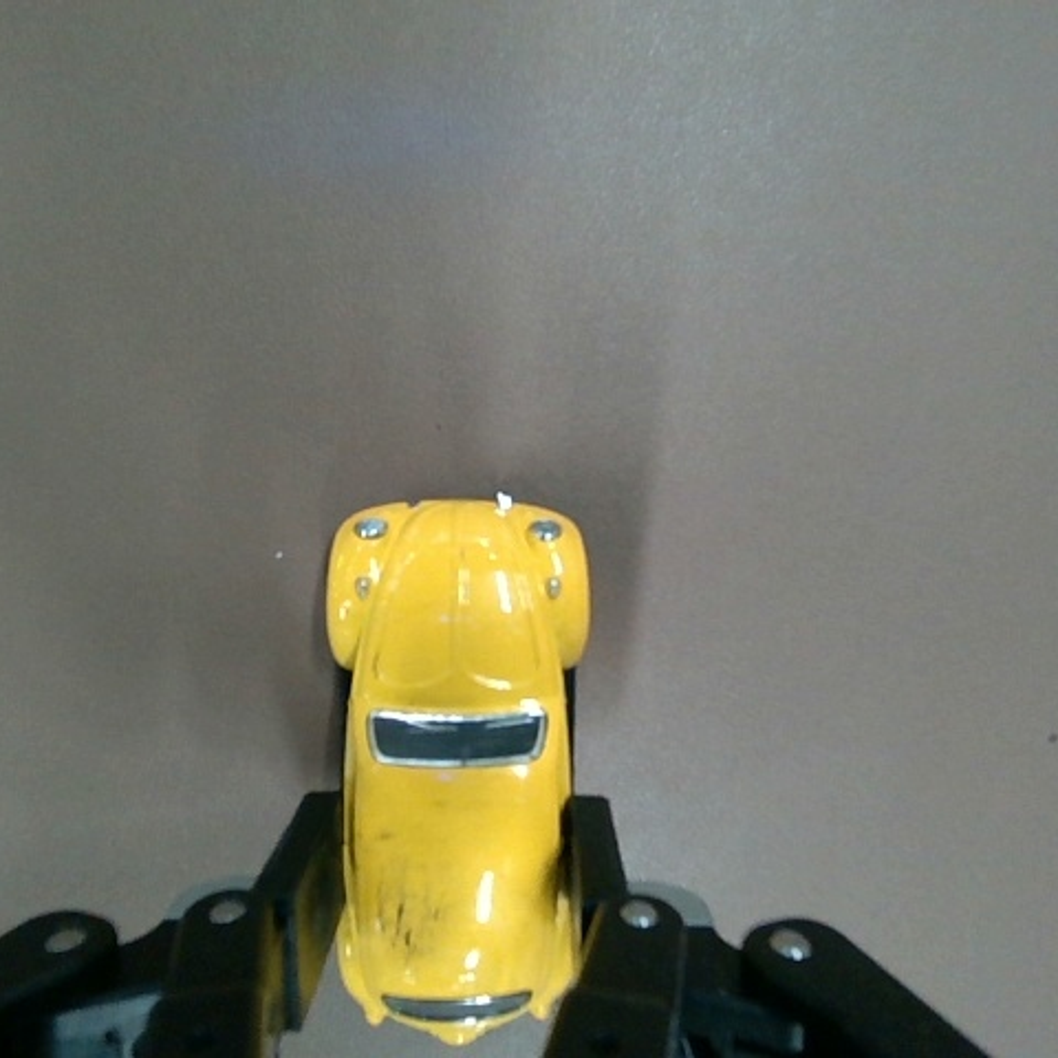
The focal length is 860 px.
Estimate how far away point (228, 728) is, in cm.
16.9
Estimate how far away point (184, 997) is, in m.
0.094
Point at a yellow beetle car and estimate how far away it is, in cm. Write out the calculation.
Location: (455, 596)
Edge pixels: (344, 770), (569, 770)
Span in pixels = 569 - 344 = 225 px
Real span ≈ 3.8 cm
Depth = focal length · real span / span in pixels = 860 · 3.8 / 225 = 14.5 cm
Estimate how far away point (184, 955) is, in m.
0.107
